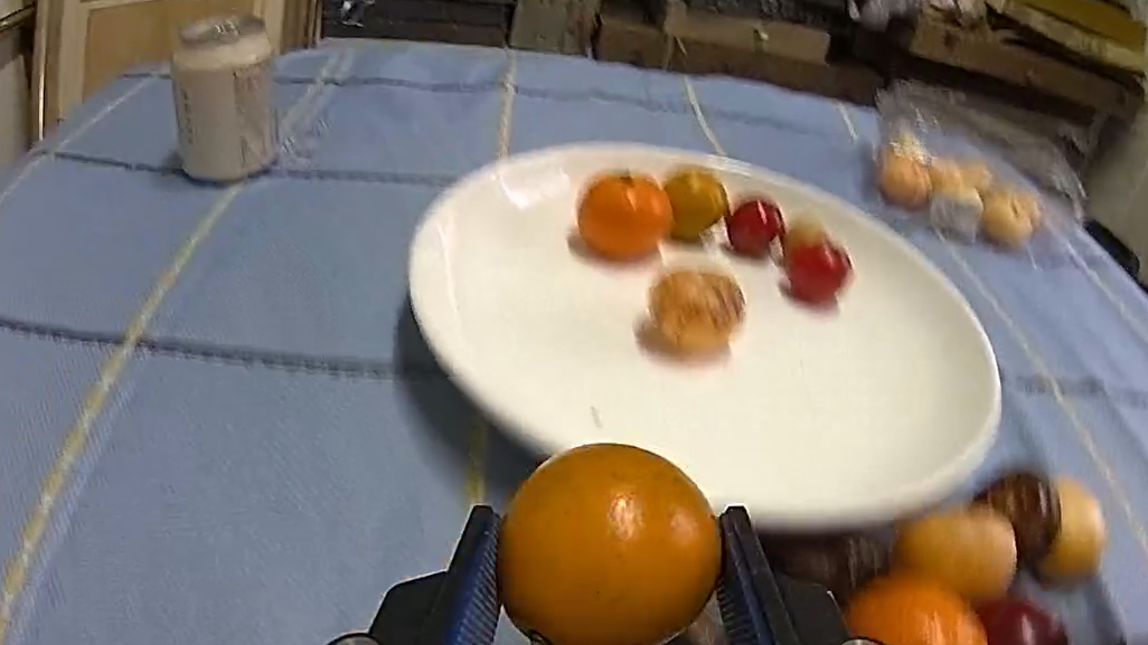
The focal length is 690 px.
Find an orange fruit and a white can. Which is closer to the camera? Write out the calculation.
Orange fruit: at (609, 552), depth ≈ 10.2 cm
White can: at (223, 111), depth ≈ 32.5 cm
Compare the depths: 10.2 < 32.5
Answer: orange fruit
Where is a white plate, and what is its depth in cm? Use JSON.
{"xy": [833, 418], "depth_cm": 27.1}
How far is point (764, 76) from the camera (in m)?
1.31
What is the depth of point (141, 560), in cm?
17.5
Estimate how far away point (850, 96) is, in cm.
135.2
